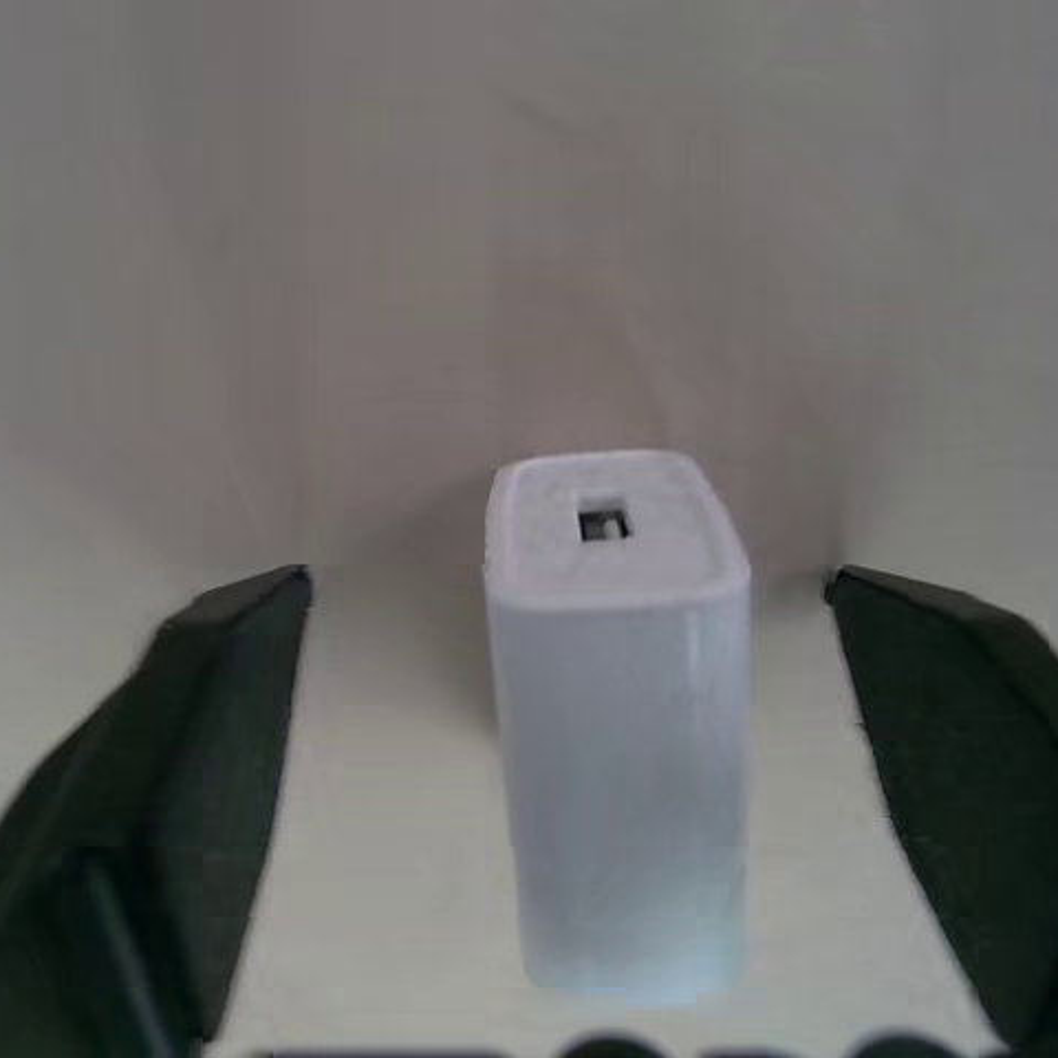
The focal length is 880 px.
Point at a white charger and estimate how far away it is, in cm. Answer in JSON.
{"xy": [613, 556], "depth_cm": 8.7}
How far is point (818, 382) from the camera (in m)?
0.10
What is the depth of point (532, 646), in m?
0.08
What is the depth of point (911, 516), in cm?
10.7
